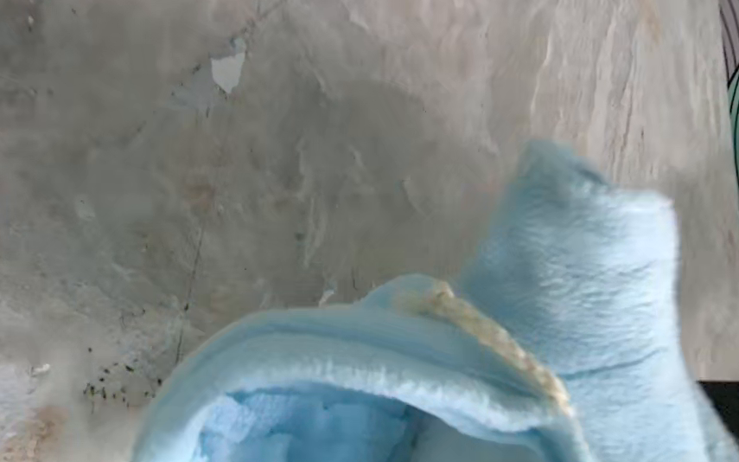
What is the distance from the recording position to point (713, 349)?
583 millimetres

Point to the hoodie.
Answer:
(446, 441)

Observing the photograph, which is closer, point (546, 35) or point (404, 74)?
point (404, 74)

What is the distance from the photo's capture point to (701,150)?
1.903ft

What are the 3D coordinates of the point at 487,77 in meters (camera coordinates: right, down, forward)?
(0.076, -0.091, 0.386)

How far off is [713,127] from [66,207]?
1.961ft

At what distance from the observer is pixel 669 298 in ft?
0.454

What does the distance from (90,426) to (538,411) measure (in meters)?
0.188

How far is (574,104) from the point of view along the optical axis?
1.463 ft

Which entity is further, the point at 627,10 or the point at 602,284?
the point at 627,10

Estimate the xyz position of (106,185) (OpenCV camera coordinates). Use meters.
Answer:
(-0.107, -0.016, 0.238)

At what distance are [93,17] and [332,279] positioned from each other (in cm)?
15.3

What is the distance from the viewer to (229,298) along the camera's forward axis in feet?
0.879

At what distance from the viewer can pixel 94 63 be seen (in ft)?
0.781

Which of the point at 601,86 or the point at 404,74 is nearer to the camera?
the point at 404,74

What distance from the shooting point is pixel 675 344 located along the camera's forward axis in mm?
143

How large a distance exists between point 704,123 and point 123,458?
586mm

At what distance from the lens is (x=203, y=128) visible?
10.42 inches
